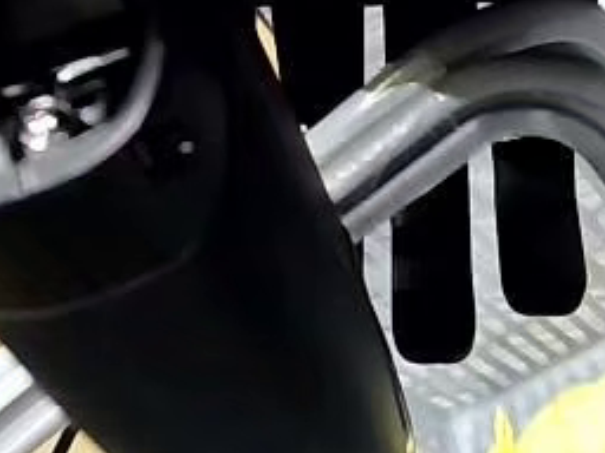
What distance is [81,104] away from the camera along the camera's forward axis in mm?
57

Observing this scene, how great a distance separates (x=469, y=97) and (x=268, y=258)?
1.75 inches

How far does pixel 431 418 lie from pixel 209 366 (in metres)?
0.376

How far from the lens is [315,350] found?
0.221 ft

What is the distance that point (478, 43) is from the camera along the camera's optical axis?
0.296 ft

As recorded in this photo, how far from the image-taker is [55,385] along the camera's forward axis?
6.7 cm

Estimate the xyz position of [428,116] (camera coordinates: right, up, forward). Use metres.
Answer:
(0.017, 0.015, 0.094)

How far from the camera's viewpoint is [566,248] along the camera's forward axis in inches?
5.17

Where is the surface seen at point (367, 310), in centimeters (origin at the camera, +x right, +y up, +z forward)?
(0.7, -0.9, 7.6)

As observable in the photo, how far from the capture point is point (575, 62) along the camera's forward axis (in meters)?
0.088

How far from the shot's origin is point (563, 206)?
0.127 m

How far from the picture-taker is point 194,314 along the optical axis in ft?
0.195

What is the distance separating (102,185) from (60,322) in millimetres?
15

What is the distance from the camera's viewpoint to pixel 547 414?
34.6 cm

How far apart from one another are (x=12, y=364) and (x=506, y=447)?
0.291 metres

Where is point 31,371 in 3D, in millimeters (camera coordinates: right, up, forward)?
(-24, -13, 67)
